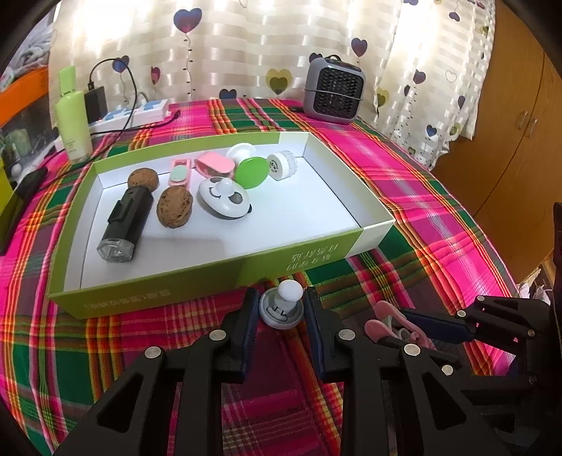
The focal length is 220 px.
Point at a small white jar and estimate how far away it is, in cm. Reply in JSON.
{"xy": [281, 165], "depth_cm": 19.3}
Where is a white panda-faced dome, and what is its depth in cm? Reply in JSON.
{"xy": [225, 200], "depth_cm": 15.4}
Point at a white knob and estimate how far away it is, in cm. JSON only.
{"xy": [282, 305], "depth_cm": 10.8}
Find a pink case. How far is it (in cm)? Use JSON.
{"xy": [214, 165], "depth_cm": 17.6}
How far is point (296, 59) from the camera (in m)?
0.401
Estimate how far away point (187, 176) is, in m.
0.168
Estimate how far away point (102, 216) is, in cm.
14.7
